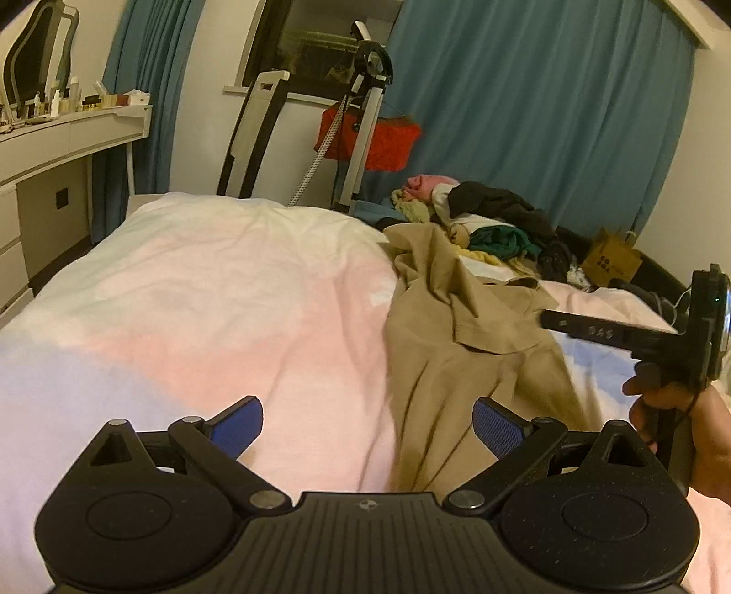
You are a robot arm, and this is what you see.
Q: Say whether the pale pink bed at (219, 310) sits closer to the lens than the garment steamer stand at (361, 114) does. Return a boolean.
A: True
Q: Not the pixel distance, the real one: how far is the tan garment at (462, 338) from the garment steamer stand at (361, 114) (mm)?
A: 831 mm
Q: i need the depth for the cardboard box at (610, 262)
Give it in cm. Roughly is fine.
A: 138 cm
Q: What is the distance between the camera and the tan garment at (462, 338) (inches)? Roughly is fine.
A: 13 in
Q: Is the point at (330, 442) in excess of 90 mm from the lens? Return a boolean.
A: True
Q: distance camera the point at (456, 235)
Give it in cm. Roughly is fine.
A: 114 cm
